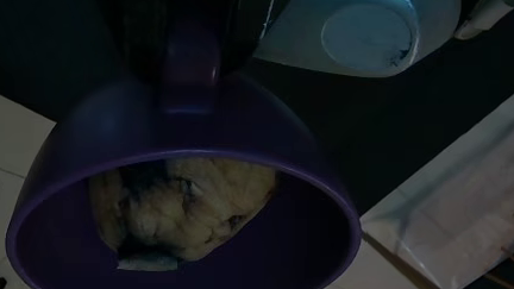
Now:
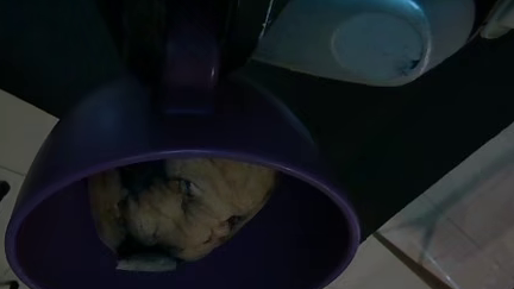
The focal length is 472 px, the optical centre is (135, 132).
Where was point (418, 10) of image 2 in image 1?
moved
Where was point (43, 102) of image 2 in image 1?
[33, 103]
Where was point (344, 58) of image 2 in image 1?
moved
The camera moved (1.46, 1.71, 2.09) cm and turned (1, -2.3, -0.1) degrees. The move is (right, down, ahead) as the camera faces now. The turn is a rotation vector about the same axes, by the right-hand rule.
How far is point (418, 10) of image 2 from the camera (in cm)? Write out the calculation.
Match in image 1: it moved, so can't triangulate
Estimated depth ~ 25.7 cm
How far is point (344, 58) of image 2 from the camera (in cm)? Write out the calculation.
Match in image 1: it moved, so can't triangulate
Estimated depth ~ 29.5 cm
